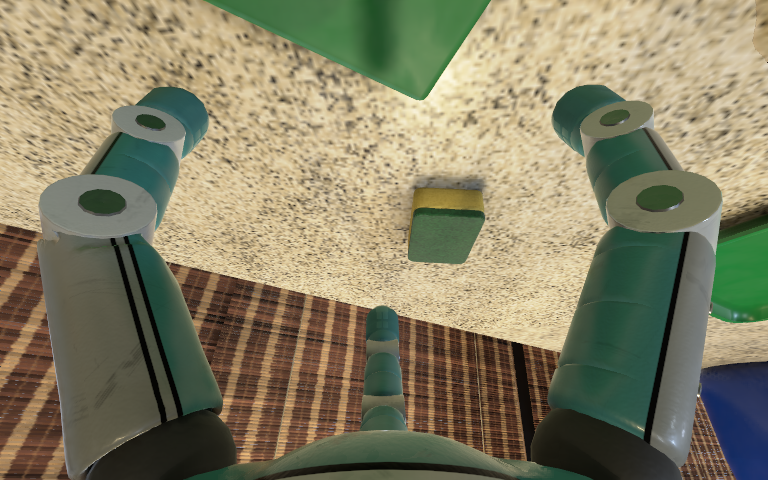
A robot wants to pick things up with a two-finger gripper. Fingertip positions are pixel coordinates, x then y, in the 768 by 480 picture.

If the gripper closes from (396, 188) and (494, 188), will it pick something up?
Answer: No

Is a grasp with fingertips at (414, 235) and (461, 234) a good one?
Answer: No

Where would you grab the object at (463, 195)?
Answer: [[399, 218], [486, 217]]

